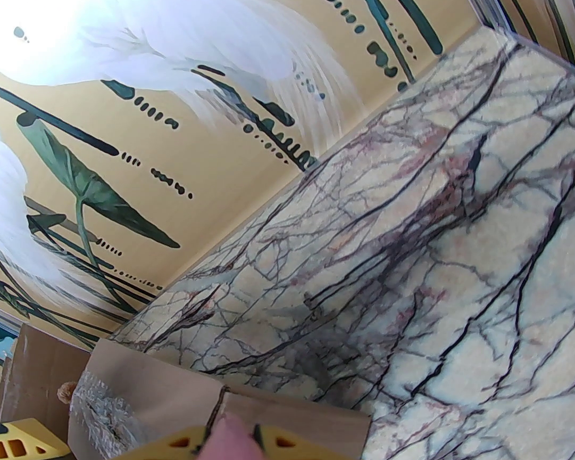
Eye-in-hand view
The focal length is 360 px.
is the point at (97,120) closer than 70 cm to the camera
Reply YES or NO.
YES.
Estimate how far the point at (69,123) lies from the point at (286,284) in the physical scene. Tell me briefly.
About 38.2 cm apart.
distance camera the point at (450,335)
Tell me briefly.
Looks like 26.4 cm.
Quick one: depth of the point at (69,123)? Tell me briefly.
Somewhere near 43.0 cm.
Compute the depth of the point at (386,124) in camera coordinates. Tell me briefly.
The point at (386,124) sits about 44.9 cm away.
From the camera, how far is the point at (280,331)? Tell me briefly.
Approximately 40.2 cm.
